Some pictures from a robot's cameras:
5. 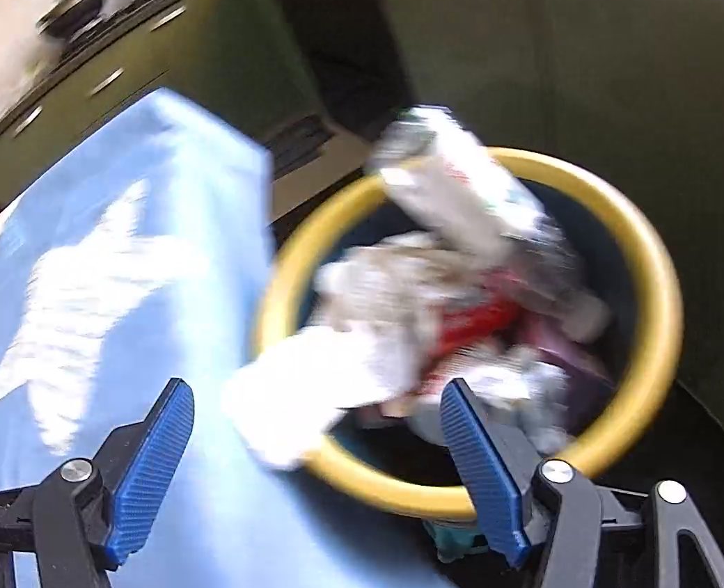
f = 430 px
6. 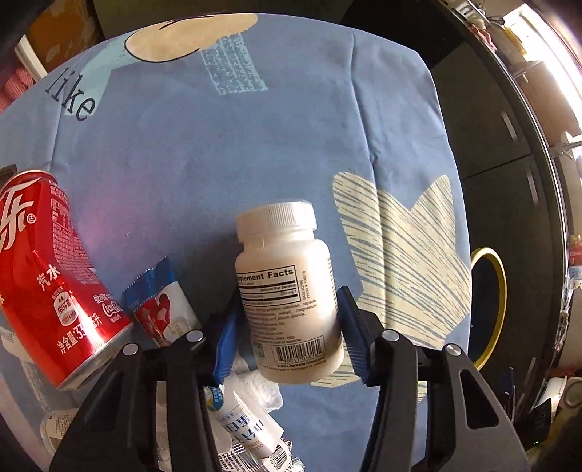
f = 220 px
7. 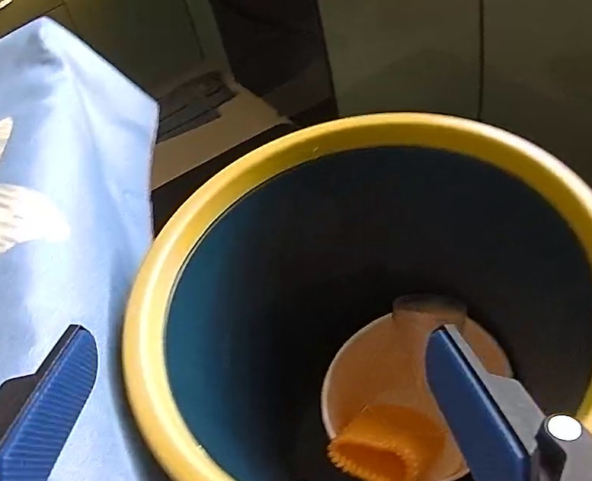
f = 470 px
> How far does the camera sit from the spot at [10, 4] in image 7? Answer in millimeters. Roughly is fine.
Relative to the camera, the spot at [10, 4] in image 7 sits at a depth of 1167 millimetres.
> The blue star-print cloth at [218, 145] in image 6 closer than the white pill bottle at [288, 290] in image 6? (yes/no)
No
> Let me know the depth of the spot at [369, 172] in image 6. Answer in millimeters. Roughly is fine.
The image puts the spot at [369, 172] in image 6 at a depth of 161 millimetres.
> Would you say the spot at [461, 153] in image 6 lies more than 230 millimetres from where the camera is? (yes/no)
Yes
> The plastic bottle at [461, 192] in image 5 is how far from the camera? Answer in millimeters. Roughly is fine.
The image puts the plastic bottle at [461, 192] in image 5 at a depth of 229 millimetres.
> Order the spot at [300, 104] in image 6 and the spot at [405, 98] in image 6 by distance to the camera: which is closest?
When the spot at [300, 104] in image 6 and the spot at [405, 98] in image 6 are compared by distance to the camera, the closer is the spot at [300, 104] in image 6.
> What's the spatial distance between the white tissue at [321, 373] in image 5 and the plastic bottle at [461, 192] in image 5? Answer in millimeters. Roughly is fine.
The segment joining the white tissue at [321, 373] in image 5 and the plastic bottle at [461, 192] in image 5 has a length of 125 millimetres.
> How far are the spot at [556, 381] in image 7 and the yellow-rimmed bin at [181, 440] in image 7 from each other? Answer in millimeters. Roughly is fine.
distance from the spot at [556, 381] in image 7 to the yellow-rimmed bin at [181, 440] in image 7 is roughly 188 millimetres
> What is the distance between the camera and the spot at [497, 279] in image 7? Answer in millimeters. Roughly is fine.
The range from the camera to the spot at [497, 279] in image 7 is 273 millimetres.
